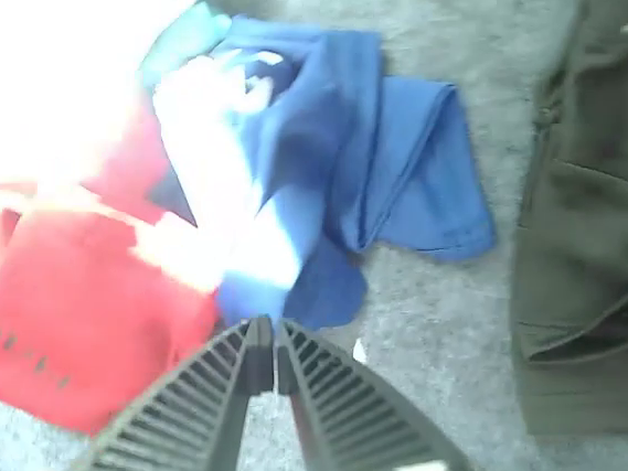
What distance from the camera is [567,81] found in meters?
0.251

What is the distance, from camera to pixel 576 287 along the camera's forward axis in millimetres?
253

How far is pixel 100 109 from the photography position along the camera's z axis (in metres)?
0.193

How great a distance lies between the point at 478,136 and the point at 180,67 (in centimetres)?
15.0

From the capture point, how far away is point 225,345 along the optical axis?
0.386 feet

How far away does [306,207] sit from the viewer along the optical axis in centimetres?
20.9

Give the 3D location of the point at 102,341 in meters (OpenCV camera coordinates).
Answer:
(-0.092, 0.046, 0.214)

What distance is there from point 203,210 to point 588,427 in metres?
0.220

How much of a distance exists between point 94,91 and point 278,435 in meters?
0.197

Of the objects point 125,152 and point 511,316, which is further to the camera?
point 511,316

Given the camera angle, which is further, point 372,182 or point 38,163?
point 372,182

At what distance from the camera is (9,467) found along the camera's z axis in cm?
29.5

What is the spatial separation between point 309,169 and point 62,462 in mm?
233

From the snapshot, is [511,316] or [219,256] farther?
[511,316]

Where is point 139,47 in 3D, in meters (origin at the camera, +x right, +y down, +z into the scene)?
(-0.077, -0.083, 0.221)

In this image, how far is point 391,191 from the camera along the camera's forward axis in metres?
0.249

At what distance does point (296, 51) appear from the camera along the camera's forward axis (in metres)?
0.212

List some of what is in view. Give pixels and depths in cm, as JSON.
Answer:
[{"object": "red shirt", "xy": [72, 314], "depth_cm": 20.8}, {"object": "pale garment", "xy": [204, 105], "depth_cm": 18.9}, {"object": "blue shirt", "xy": [391, 160], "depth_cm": 24.8}]
